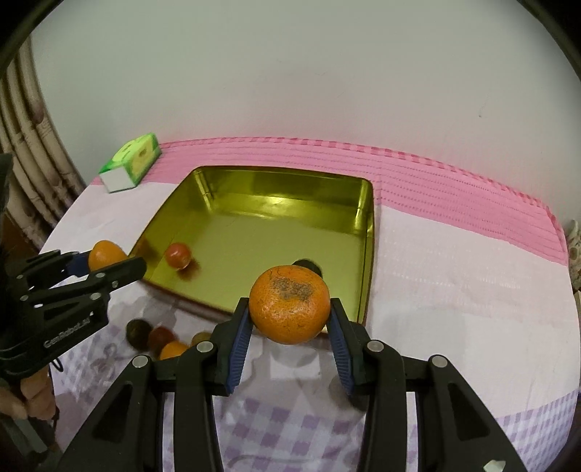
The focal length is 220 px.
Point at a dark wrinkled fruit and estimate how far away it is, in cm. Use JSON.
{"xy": [138, 330], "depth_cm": 17.2}
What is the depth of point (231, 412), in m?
0.145
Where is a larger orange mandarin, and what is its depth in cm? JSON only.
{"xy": [289, 304], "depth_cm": 9.8}
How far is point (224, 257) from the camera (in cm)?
24.4
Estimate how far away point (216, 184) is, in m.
0.297
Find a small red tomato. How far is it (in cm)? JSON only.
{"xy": [178, 254], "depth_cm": 21.9}
